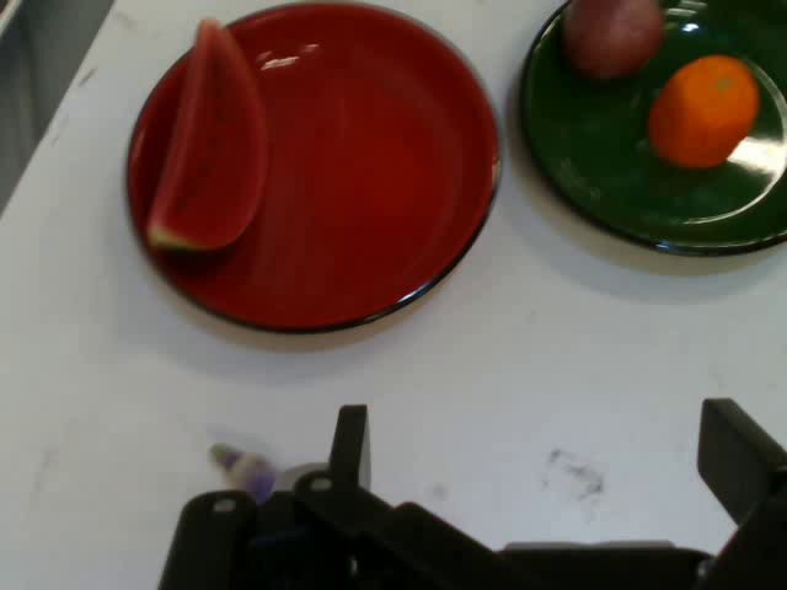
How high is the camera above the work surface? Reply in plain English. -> The lens's height over the work surface is 45.1 cm.
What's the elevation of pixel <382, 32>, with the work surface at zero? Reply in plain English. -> Pixel <382, 32> is 3.2 cm above the work surface.
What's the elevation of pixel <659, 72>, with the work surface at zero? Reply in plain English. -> Pixel <659, 72> is 0.0 cm above the work surface.
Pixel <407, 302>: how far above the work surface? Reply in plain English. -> Measured up from the work surface, pixel <407, 302> is at 1.9 cm.
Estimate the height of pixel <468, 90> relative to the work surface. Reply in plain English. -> Relative to the work surface, the height of pixel <468, 90> is 3.2 cm.
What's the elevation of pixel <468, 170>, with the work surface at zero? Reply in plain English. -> Measured up from the work surface, pixel <468, 170> is at 1.8 cm.
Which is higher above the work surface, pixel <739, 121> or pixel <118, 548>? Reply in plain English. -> The one that's higher is pixel <739, 121>.
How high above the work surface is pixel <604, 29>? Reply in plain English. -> Relative to the work surface, the height of pixel <604, 29> is 5.5 cm.
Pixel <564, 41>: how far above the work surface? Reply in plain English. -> Measured up from the work surface, pixel <564, 41> is at 3.5 cm.
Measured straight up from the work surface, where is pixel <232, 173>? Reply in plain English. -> Pixel <232, 173> is 5.3 cm above the work surface.
